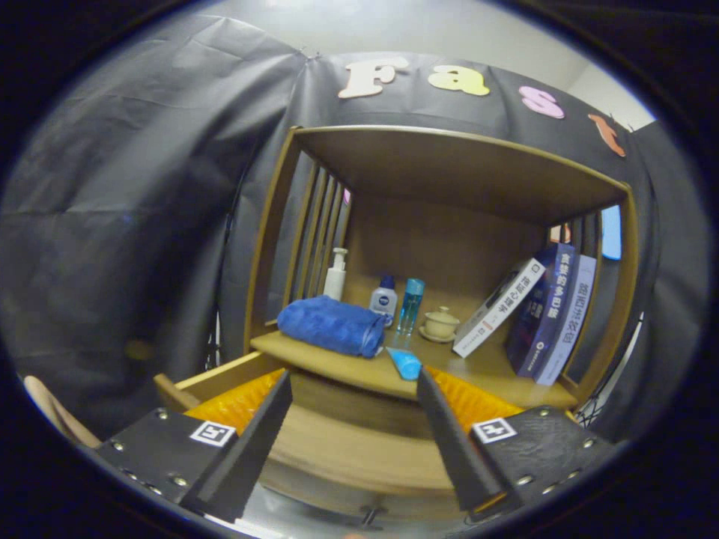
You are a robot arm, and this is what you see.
How far away from the viewer does pixel <355, 260> sit in inches? -> 25.4 inches
Quick one: depth of pixel <442, 346> in inches? -> 18.0 inches
Would you say pixel <535, 354> is behind pixel <233, 162>, depth-wise, from the camera's view? Return a boolean. -> False
Depth estimate for pixel <367, 376>, please. (in inches) -> 11.6 inches
How far is pixel <544, 153> from where the picture was taken in inches? -> 8.8 inches
How far does the camera sit from pixel <320, 372> in inches? -> 11.5 inches
